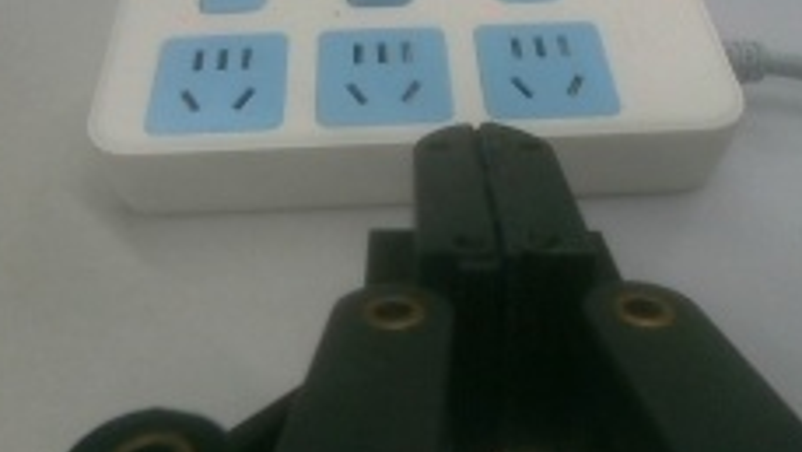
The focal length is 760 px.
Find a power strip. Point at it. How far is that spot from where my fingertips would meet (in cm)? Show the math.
Where the fingertips would meet: at (468, 180), depth: about 11.2 cm
Power strip: at (288, 68), depth: about 19.9 cm
Ahead = object depth - fingertip depth = 19.9 - 11.2 = 8.7 cm
Right of the fingertips: about -4.0 cm
Down from the fingertips: about -2.4 cm
Straight-line distance = sqrt(ahead^2 + right^2 + down^2) = sqrt(8.7^2 + (-4.0)^2 + (-2.4)^2) = 9.9 cm
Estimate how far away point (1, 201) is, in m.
0.210
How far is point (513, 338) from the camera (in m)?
0.082
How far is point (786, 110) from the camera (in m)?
0.231
